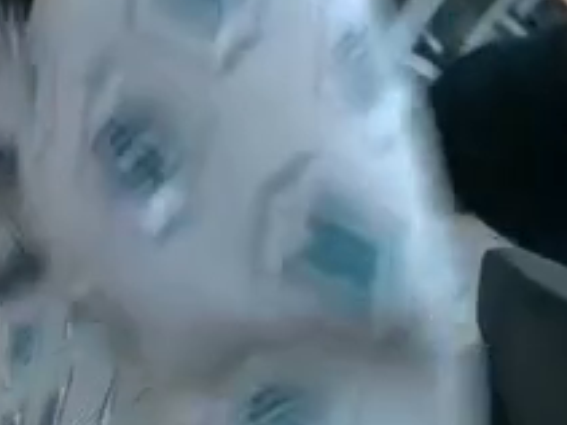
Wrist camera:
Q1. Depth of point <536, 275> from the viewer in metres?
A1. Roughly 0.101 m.

Q2. Please report the distance between the lens and point <538, 281>. (Unit: metres)
A2. It's about 0.100 m away.

Q3. the depth at point <511, 361> in metres?
A3. The depth is 0.106 m.

